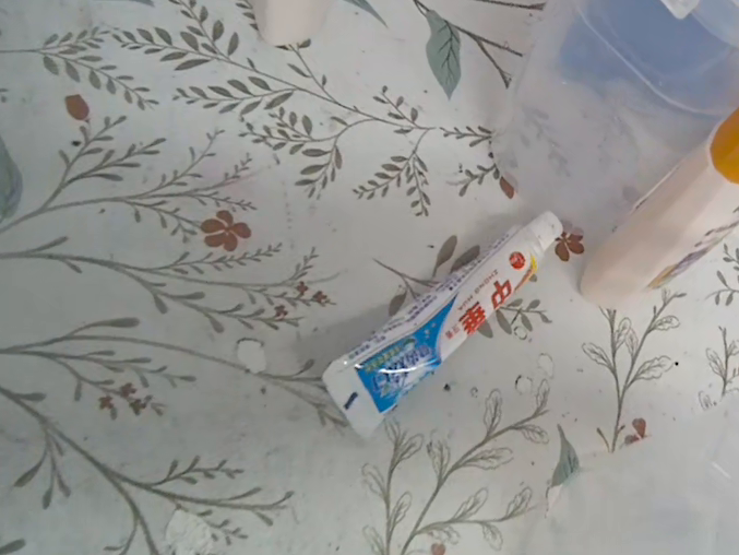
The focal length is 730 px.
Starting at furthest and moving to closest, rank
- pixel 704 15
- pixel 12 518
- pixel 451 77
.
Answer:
pixel 451 77
pixel 12 518
pixel 704 15

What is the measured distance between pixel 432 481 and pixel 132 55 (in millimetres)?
176

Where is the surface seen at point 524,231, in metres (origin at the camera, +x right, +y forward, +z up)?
(0.057, 0.267, 0.016)

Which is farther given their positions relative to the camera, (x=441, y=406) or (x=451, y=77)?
(x=451, y=77)

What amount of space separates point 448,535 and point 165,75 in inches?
7.11

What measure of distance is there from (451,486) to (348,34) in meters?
0.169

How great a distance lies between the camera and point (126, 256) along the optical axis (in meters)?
0.267

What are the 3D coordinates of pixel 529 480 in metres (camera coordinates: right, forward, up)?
(0.056, 0.253, -0.066)

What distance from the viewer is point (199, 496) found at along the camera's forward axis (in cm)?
24.5

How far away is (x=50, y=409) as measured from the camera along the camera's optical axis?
25.0 cm

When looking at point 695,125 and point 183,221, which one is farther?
point 183,221

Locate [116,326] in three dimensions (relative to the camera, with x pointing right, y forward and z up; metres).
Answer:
(-0.074, 0.259, -0.013)

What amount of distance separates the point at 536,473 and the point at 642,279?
0.243 ft

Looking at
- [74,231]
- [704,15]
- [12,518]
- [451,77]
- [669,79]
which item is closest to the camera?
[704,15]

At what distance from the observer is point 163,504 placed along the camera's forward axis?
0.244 m

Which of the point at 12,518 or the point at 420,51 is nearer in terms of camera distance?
the point at 12,518

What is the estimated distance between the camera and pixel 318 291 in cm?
26.9

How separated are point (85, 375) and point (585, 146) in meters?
0.168

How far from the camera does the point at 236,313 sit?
0.865 ft

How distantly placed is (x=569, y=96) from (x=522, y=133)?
0.037 metres

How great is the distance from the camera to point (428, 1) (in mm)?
313

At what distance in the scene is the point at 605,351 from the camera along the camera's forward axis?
0.884 feet

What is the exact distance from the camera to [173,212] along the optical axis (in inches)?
10.75
